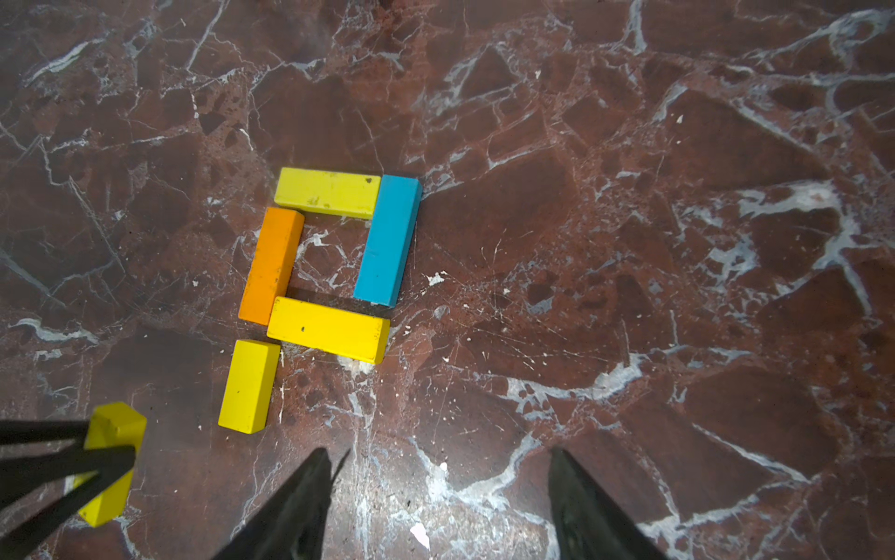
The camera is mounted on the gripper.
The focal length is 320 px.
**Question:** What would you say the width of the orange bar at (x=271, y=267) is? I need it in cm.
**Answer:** 3.2 centimeters

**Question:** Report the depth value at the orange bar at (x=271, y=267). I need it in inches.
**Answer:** 9.8 inches

